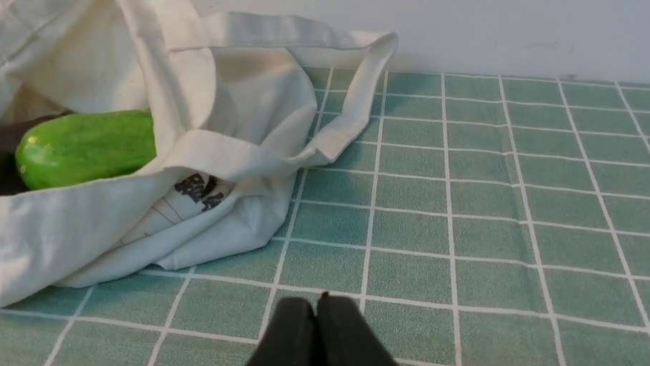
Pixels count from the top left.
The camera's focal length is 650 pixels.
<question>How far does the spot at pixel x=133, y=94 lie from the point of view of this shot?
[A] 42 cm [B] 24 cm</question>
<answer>[A] 42 cm</answer>
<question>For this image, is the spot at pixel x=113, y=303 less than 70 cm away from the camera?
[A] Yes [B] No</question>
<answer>[A] Yes</answer>
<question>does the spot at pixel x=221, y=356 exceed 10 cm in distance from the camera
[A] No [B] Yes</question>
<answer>[B] Yes</answer>
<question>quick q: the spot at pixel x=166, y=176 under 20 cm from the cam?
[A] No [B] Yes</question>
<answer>[A] No</answer>
